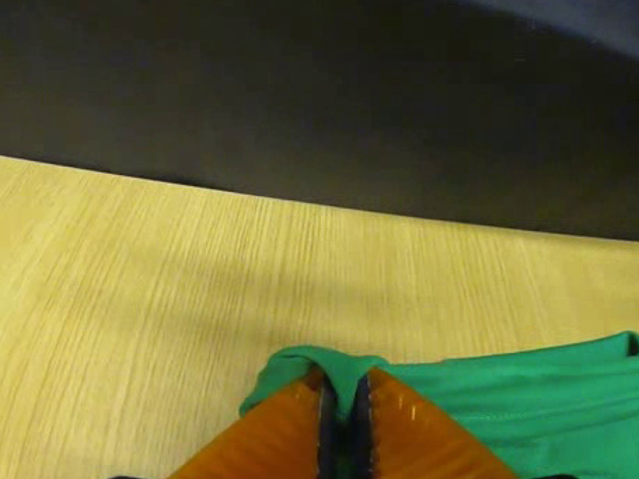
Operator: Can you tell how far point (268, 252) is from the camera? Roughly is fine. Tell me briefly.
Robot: Point (268, 252) sits about 27 cm away.
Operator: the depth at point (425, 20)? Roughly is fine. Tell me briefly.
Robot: Roughly 17 cm from the viewpoint.
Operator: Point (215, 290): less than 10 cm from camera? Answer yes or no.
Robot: No.
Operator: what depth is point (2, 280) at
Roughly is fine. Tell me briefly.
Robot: Roughly 23 cm from the viewpoint.
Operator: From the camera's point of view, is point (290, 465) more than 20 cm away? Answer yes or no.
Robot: No.
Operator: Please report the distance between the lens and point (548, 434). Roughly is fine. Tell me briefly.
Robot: 19 cm.
